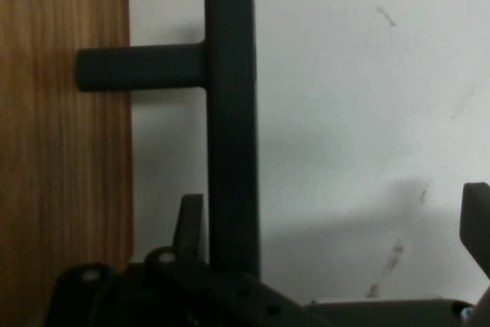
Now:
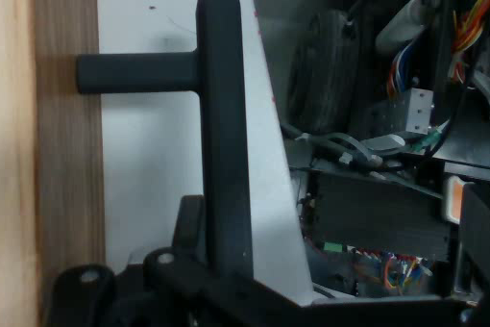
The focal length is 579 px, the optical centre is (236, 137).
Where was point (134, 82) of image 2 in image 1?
moved
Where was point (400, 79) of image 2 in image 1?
out of view
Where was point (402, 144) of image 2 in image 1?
out of view
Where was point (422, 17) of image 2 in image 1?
out of view
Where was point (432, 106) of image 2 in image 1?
out of view
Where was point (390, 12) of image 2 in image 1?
out of view
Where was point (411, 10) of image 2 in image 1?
out of view
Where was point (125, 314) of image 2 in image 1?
moved
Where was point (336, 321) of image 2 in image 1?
on the gripper
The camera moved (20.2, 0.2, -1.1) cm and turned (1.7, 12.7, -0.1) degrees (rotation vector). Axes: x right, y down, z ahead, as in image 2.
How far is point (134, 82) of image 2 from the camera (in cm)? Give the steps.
In image 1: it moved, so can't triangulate
Estimated depth: about 18.3 cm
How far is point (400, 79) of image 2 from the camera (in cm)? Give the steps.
In image 1: out of view, so can't triangulate
Estimated depth: about 59.9 cm
